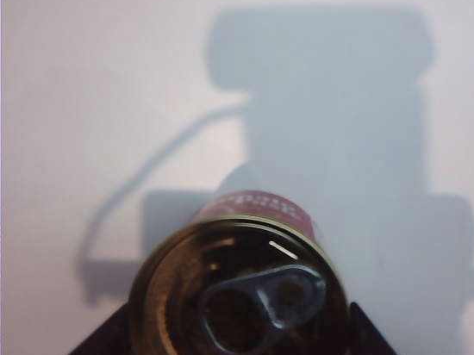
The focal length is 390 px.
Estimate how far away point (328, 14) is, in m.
0.143
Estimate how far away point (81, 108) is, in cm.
15.3
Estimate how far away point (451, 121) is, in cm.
14.8
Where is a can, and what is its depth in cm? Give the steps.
Pixel: (240, 294)
Endpoints: (134, 282), (339, 282)
Span in the image = 339 - 134 = 205 px
Actual span ≈ 4.8 cm
Distance from the camera = focal length * actual span / span in the image = 390 * 4.8 / 205 = 9.1 cm
